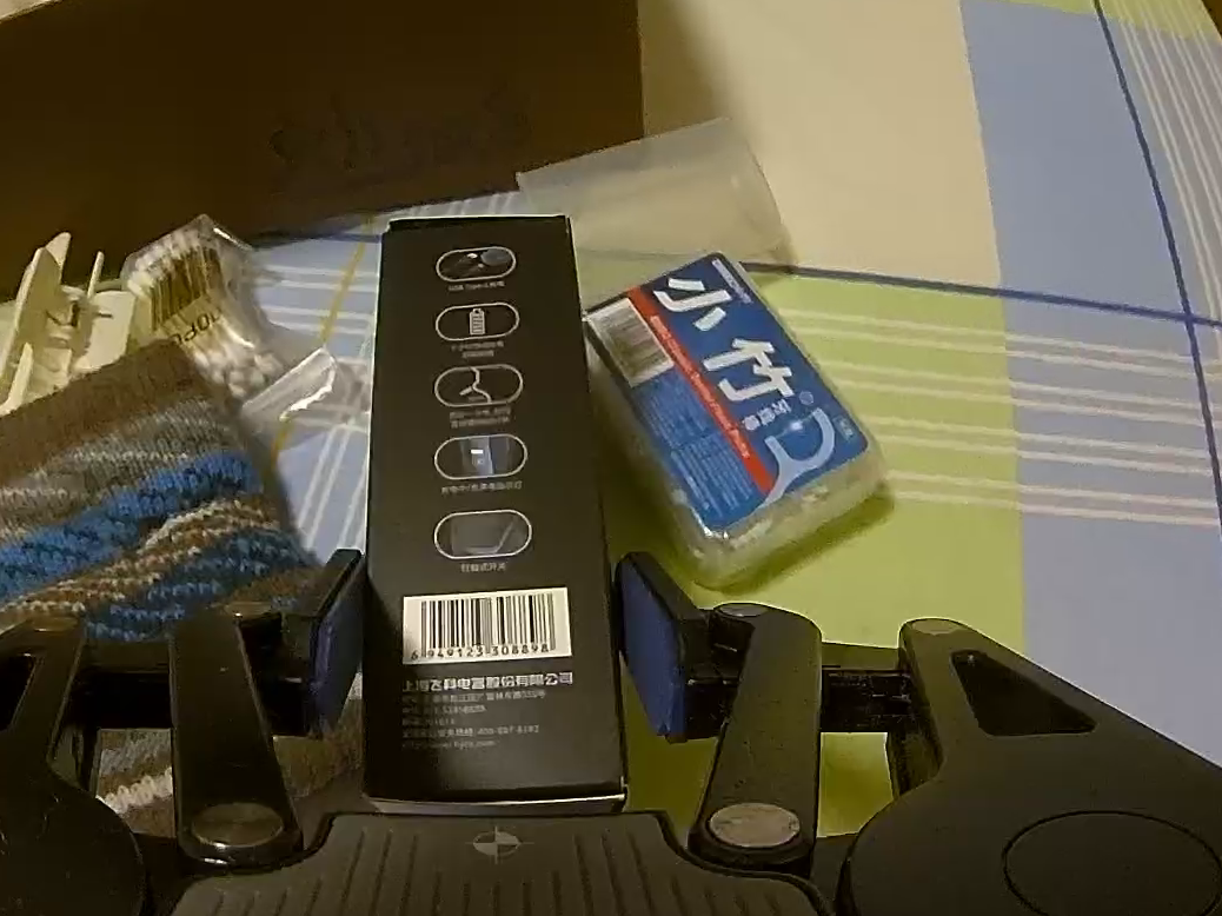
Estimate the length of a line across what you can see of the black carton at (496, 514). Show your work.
Real size ≈ 3.5 cm
Opposite edges: (368, 516), (600, 513)
Size in the image = √((600 − 368)² + (516 − 513)²) = 232 px
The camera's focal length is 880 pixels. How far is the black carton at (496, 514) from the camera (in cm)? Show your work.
Depth = focal length × real size / size in the image = 880 × 3.5 / 232 = 13.3 cm
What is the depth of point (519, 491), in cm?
13.3
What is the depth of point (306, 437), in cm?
27.3
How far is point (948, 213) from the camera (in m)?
0.28
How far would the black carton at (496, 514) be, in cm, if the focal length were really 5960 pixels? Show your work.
Depth = focal length × real size / size in the image = 5960 × 3.5 / 232 = 89.9 cm
